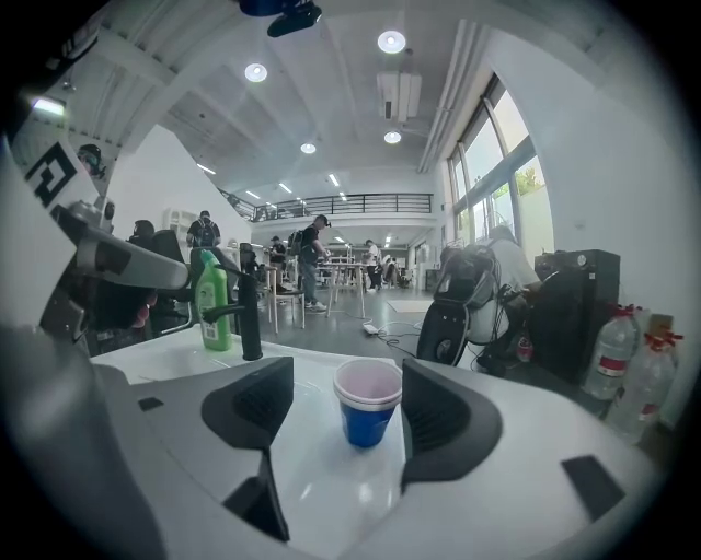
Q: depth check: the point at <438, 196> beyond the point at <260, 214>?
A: no
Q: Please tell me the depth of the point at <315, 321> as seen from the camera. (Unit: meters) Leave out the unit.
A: 2.06
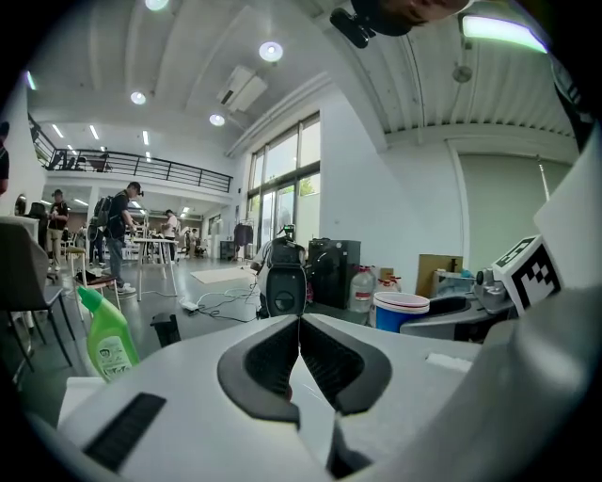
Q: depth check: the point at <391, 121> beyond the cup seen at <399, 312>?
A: yes
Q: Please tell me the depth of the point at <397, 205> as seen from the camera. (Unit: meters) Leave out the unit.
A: 1.81
